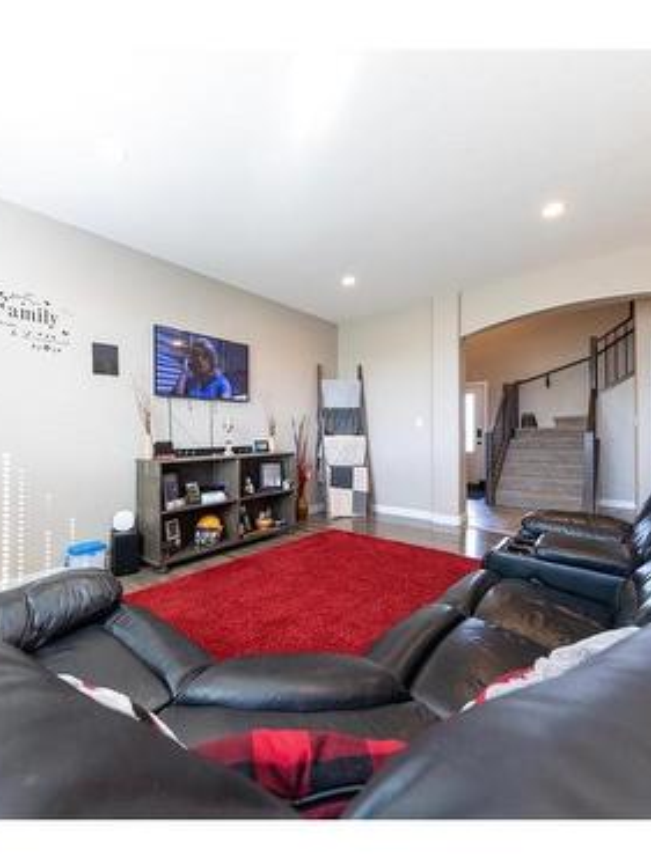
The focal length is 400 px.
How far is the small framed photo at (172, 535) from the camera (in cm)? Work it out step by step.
Edge pixels: (172, 518), (173, 552)
Actual size ≈ 26.3 cm
Size in pixels = √((173 - 172)² + (552 - 518)²) = 34 px
Depth = focal length × actual size / size in pixels = 400 × 26.3 / 34 = 309.4 cm
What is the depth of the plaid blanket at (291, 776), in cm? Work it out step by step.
Edge pixels: (195, 747), (386, 763)
Actual size ≈ 25.3 cm
Size in pixels = √((386 - 195)² + (763 - 747)²) = 192 px
Depth = focal length × actual size / size in pixels = 400 × 25.3 / 192 = 52.7 cm
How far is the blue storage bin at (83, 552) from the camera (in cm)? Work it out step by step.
Edge pixels: (64, 554), (107, 554)
Actual size ≈ 28.2 cm
Size in pixels = 107 - 64 = 43 px
Depth = focal length × actual size / size in pixels = 400 × 28.2 / 43 = 262.3 cm
